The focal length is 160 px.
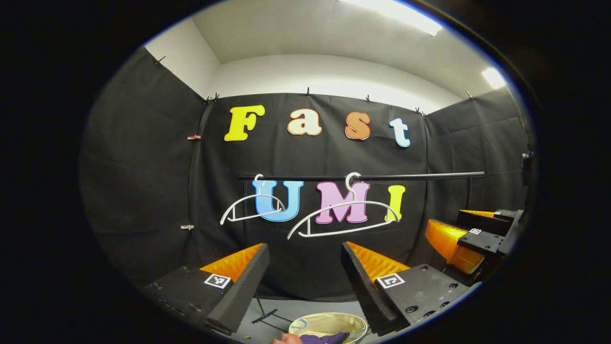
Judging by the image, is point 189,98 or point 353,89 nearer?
point 189,98

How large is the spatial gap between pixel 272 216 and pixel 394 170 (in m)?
0.960

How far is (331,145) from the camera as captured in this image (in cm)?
102.5

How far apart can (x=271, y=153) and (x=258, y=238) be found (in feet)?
2.219

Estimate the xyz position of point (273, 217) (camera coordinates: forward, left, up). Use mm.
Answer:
(952, 212, -319)

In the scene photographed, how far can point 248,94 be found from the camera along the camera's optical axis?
1.063 meters

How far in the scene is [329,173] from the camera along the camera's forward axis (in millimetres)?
1007

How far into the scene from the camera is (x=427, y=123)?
1050 mm

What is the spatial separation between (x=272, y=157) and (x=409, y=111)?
134.9 centimetres

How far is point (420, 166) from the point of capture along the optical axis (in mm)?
1036

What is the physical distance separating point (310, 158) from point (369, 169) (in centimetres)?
42.9

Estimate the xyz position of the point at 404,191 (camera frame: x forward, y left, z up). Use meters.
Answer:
(1.014, -0.773, -0.151)

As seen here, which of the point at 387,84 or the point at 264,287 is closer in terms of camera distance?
the point at 264,287

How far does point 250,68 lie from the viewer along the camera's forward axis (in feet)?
3.967

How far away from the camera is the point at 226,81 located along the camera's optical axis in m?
1.104

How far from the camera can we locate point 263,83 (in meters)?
1.107

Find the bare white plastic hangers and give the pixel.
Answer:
[343,217]

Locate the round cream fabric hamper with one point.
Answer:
[351,322]
